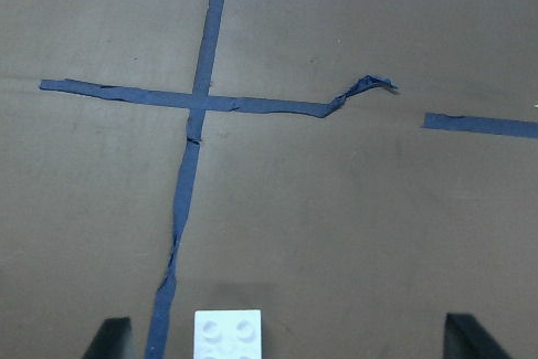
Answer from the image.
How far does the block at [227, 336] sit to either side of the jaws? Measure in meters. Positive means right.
-0.022

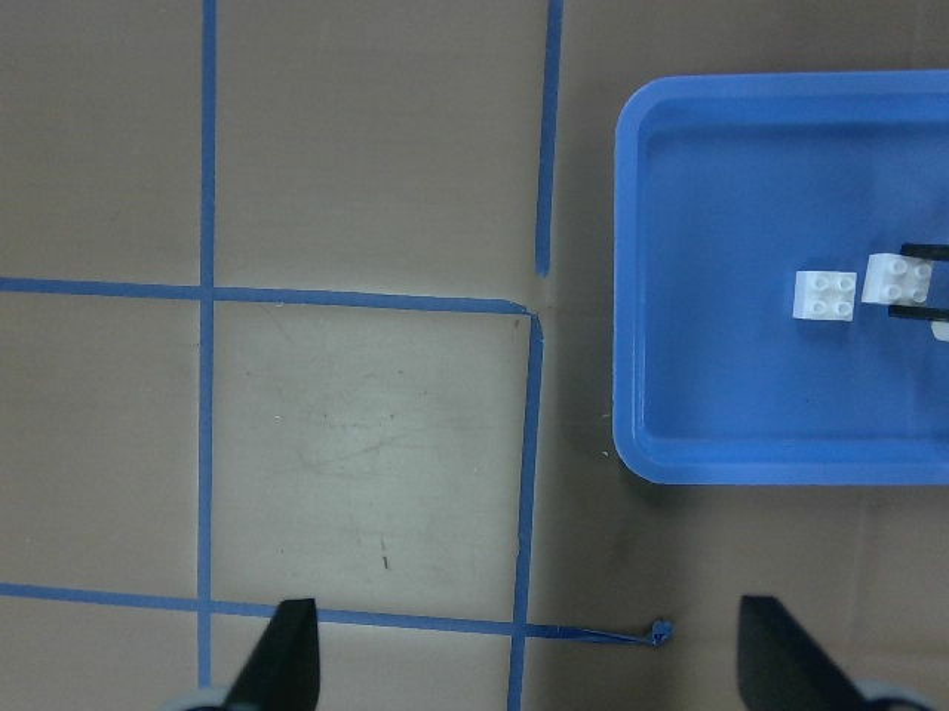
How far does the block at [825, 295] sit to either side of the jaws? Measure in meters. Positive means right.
0.217

